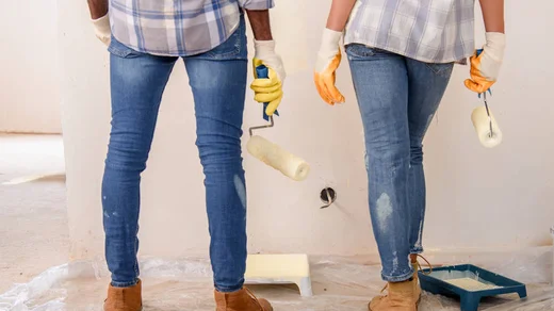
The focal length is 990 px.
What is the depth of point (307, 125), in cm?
362.2
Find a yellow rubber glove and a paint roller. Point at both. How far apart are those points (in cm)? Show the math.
Yellow rubber glove: at (274, 78), depth ≈ 285.1 cm
Paint roller: at (274, 149), depth ≈ 292.1 cm
Offset across the image ≈ 20.2 cm
Depth offset = 292.1 − 285.1 = 7.0 cm
Distance = √(offset across the image² + depth offset²) = √(20.2² + 7.0²) = 21.4 cm
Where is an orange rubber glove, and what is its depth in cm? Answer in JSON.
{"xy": [328, 67], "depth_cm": 291.1}
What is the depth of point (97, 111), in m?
3.497
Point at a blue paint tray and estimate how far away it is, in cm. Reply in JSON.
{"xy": [469, 284], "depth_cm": 337.4}
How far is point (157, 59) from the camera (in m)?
2.774
